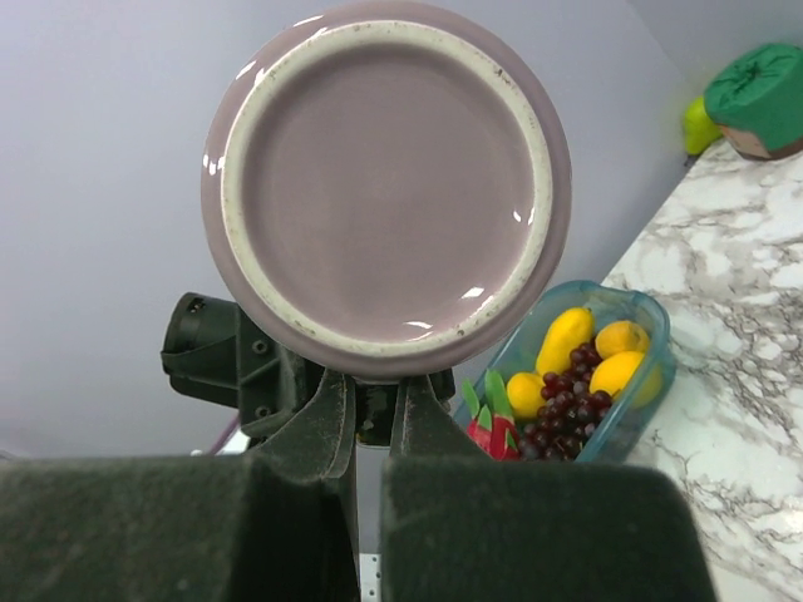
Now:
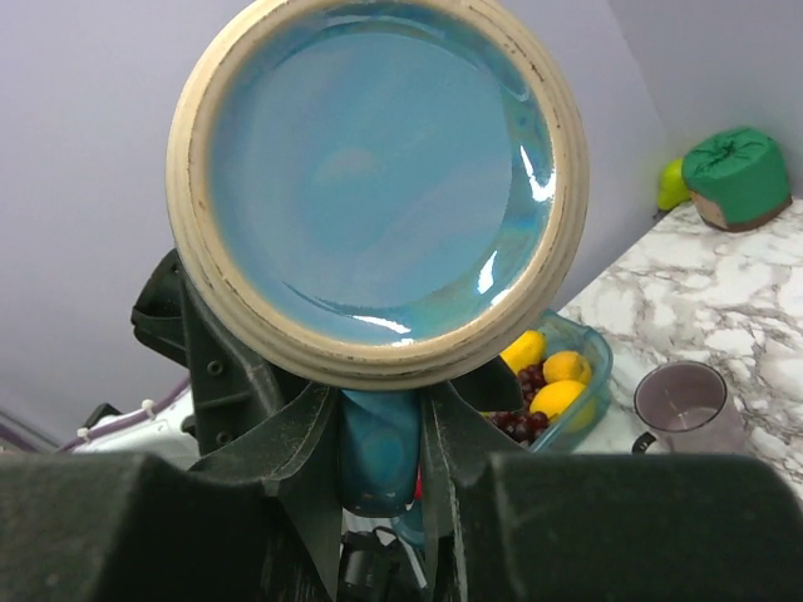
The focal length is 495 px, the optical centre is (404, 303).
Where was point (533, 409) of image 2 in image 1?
[593, 389]
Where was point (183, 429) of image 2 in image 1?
hidden
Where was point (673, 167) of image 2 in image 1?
[695, 106]
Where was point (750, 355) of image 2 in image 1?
out of view
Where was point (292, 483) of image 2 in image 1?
on the gripper
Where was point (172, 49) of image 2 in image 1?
[159, 98]
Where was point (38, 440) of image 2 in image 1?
hidden
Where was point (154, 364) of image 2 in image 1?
[201, 411]
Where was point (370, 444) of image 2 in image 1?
moved
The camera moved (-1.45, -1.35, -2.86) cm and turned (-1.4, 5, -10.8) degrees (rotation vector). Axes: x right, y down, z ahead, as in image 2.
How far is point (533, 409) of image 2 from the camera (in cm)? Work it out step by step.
Same point in image 1: (593, 389)
Lens distortion: small
With the camera's turn undone = (593, 389) rotated by (1.4, -5, 10.8) degrees = (527, 403)
Disparity in x = 527 - 533 = -6 px, too small to triangulate
Depth ~ 65.9 cm
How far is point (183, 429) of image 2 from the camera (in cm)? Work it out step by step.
Same point in image 1: hidden, so can't triangulate
Depth ~ 36.6 cm
